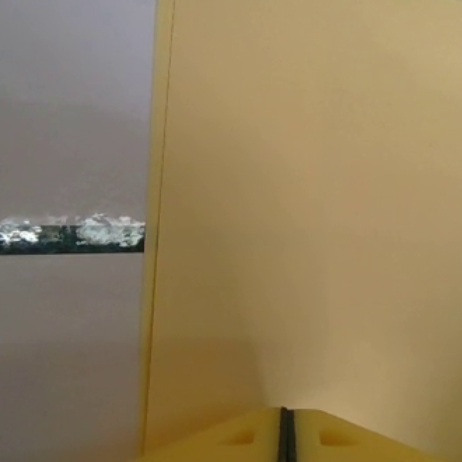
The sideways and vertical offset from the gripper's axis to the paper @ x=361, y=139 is 1.4 cm to the right and 4.2 cm up.
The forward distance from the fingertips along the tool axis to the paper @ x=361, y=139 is 3.3 cm.
